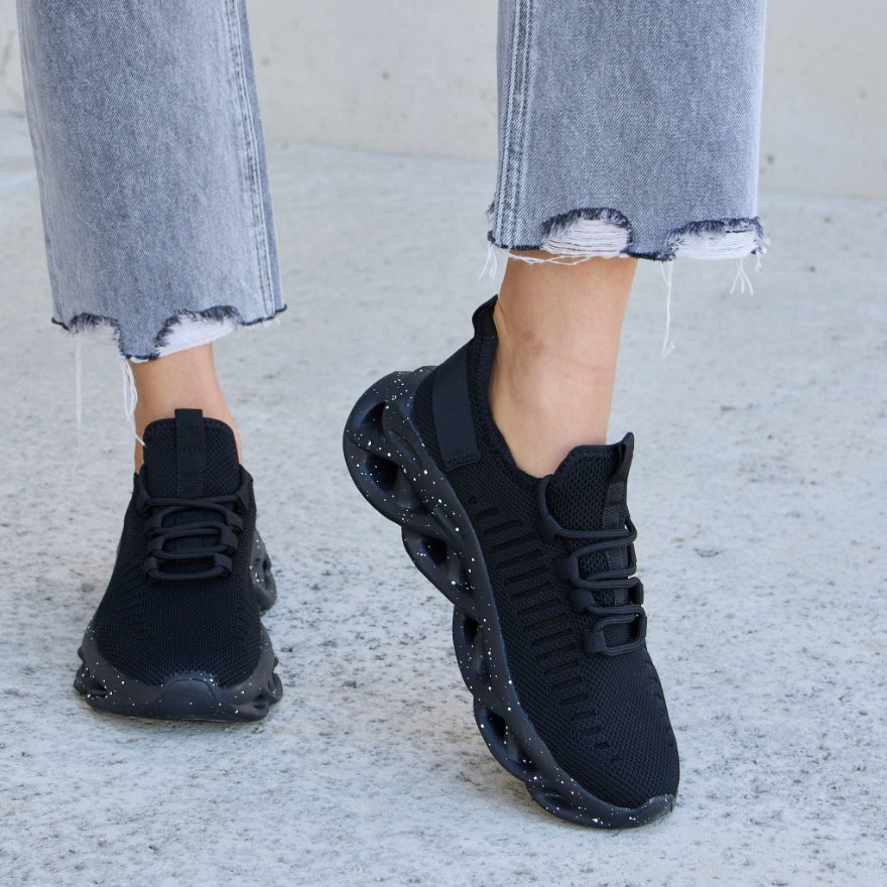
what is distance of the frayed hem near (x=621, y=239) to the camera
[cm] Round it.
Somewhere near 108 cm.
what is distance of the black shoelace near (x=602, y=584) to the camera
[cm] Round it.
Somewhere near 110 cm.
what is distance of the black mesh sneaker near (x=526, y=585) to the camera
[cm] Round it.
Somewhere near 111 cm.
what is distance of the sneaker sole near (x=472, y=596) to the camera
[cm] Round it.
Somewhere near 112 cm.
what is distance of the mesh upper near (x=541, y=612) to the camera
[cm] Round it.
Somewhere near 110 cm.
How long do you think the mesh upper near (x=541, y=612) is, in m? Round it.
Maybe 0.25 m.
